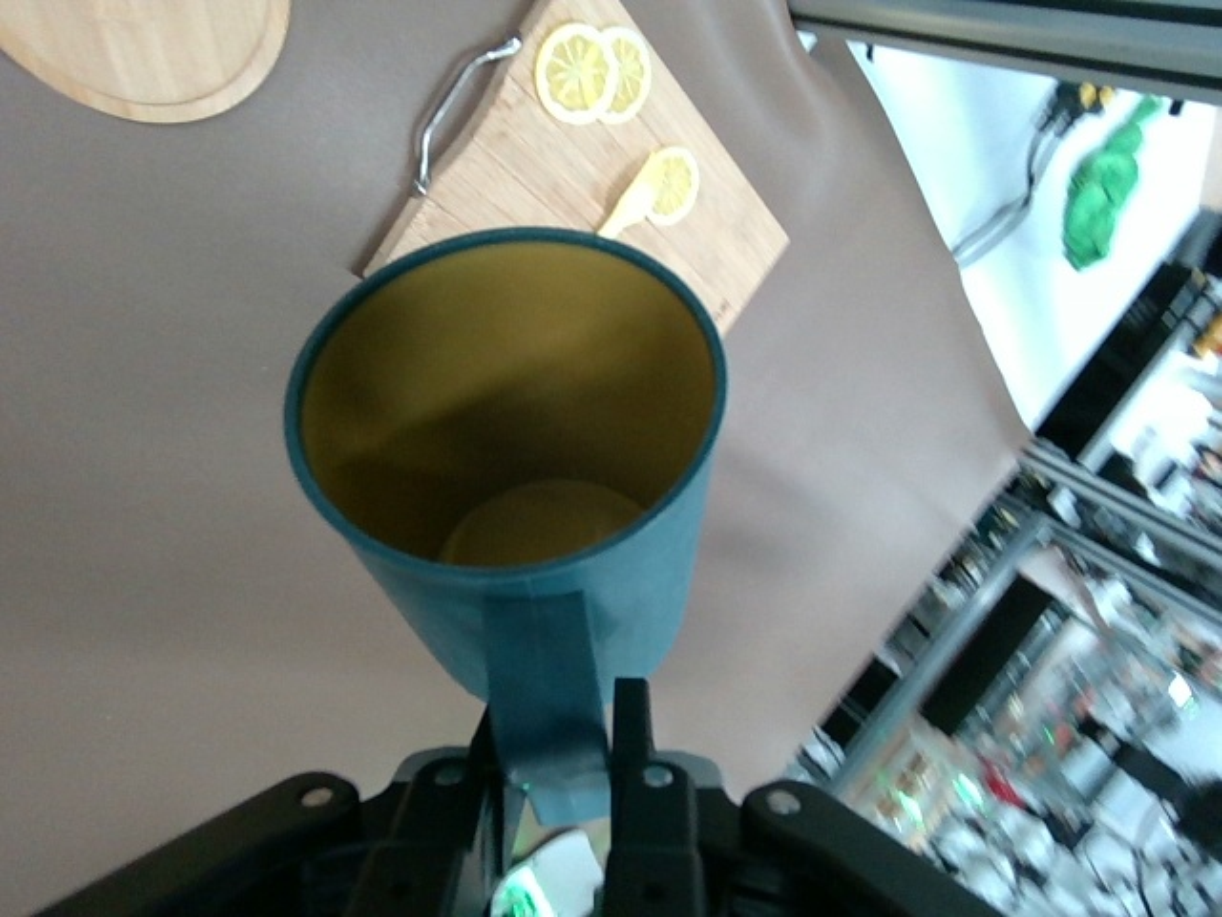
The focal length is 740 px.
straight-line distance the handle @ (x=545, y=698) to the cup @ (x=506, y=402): 9 cm
